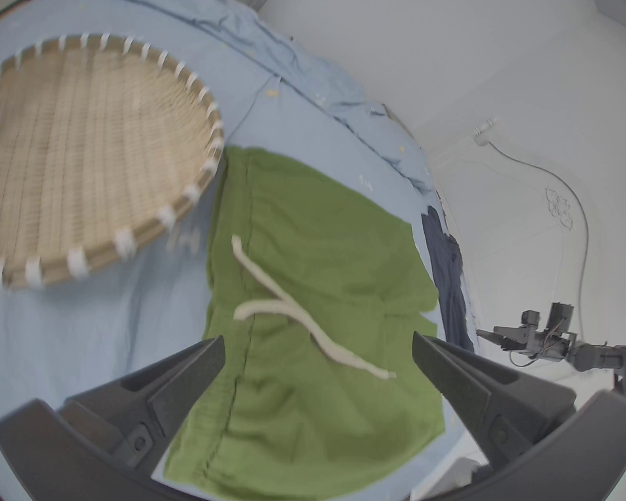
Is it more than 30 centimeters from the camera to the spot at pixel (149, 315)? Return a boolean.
false
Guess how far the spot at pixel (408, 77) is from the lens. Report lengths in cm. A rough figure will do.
112 centimeters
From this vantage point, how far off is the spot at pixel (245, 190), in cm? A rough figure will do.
20 centimeters
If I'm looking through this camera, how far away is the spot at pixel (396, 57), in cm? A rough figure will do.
101 centimeters
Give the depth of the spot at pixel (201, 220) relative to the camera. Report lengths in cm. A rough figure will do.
19 centimeters
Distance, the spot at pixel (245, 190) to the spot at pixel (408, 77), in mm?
1698 millimeters
